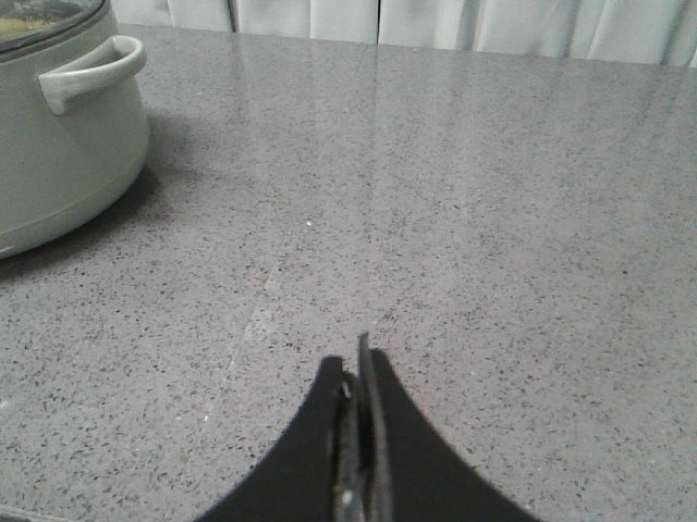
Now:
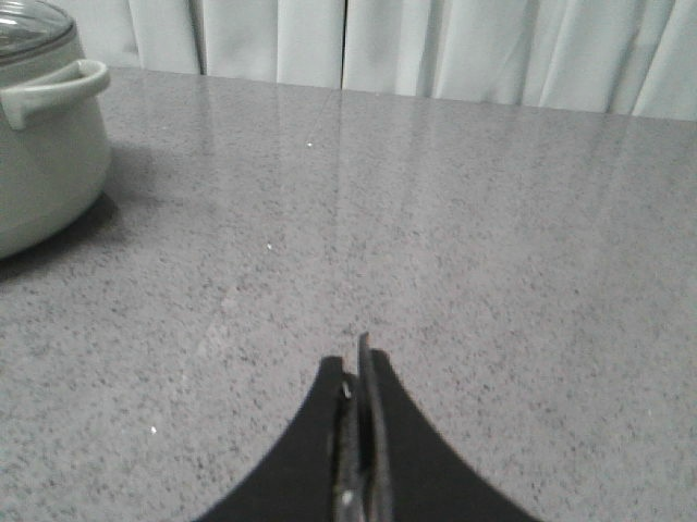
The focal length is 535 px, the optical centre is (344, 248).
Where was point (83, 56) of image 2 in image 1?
[117, 30]
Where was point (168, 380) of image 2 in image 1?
[217, 366]
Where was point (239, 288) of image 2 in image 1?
[280, 269]
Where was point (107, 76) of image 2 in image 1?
[143, 55]
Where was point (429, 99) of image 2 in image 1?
[470, 53]
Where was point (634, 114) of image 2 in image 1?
[692, 66]
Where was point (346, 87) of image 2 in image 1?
[383, 41]
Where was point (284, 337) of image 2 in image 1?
[327, 322]
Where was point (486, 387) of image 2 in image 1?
[530, 378]
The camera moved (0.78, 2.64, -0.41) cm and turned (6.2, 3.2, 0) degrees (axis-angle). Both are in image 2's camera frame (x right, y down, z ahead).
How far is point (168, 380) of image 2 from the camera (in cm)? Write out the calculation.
Match in image 1: (217, 366)
Lens distortion: small
Without the rotation = (217, 366) rotated by (-6.2, -3.2, 0) degrees = (180, 431)
Shift in y = 431 − 380 = 51 px
Pixels from centre = 431 − 248 = 183 px
Depth = (focal length × move down − pixels from centre × move ahead) ÷ shift = (535 × 2.64 − 183 × (-0.41)) ÷ 51 = (1412.4 − (-75.03)) ÷ 51 = 1487.43 ÷ 51 = 29.2 cm
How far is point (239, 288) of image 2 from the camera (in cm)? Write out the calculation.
Match in image 1: (280, 269)
Lens distortion: small
Without the rotation = (280, 269) rotated by (-6.2, -3.2, 0) degrees = (249, 328)
Shift in y = 328 − 288 = 40 px
Pixels from centre = 328 − 248 = 80 px
Depth = (focal length × move down − pixels from centre × move ahead) ÷ shift = (535 × 2.64 − 80 × (-0.41)) ÷ 40 = (1412.4 − (-32.8)) ÷ 40 = 1445.2 ÷ 40 = 36.1 cm
